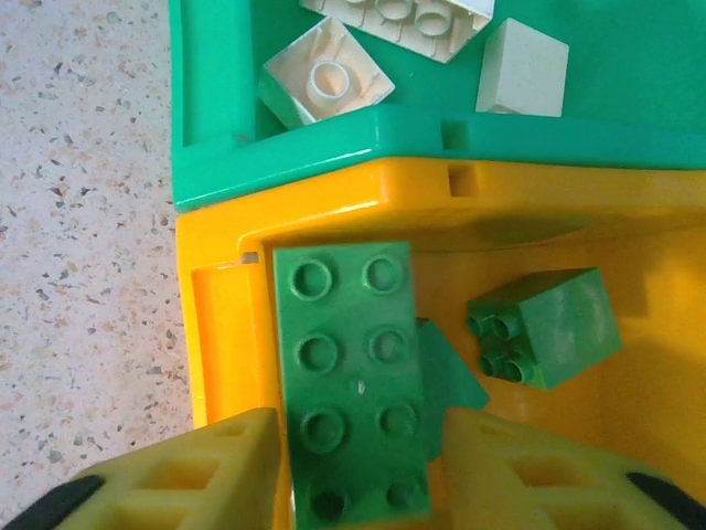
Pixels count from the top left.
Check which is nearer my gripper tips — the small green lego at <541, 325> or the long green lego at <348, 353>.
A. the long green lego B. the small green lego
A.
